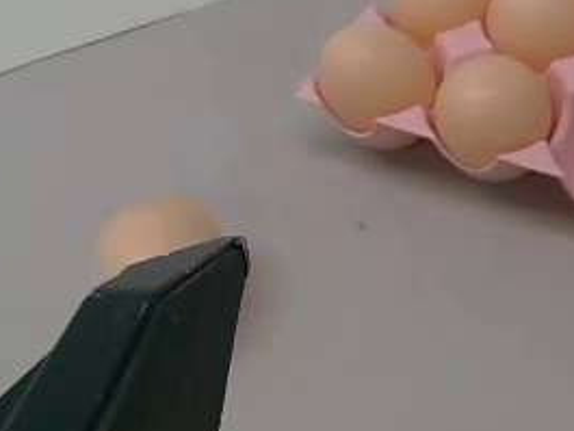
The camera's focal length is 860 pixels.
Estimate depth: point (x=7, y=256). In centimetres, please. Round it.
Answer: It's about 31cm away.
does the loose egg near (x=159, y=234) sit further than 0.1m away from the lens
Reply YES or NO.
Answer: YES
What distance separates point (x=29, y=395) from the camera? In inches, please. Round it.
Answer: Estimated at 3in.
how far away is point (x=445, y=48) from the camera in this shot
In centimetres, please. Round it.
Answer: 30cm, roughly.
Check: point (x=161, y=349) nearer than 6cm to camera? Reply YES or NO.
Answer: NO
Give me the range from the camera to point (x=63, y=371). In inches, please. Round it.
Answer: 3in from the camera.
